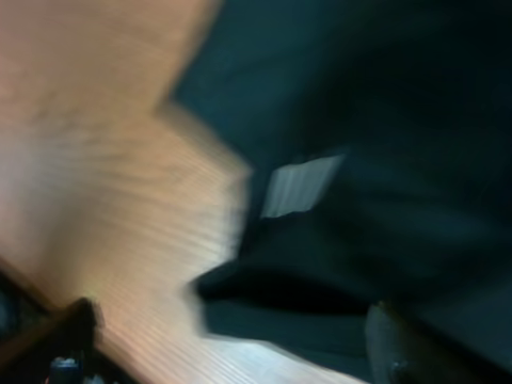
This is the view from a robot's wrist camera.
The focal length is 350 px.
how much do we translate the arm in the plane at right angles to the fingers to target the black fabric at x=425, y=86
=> 9 centimeters right, 5 centimeters up.
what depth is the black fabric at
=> 17 centimeters.
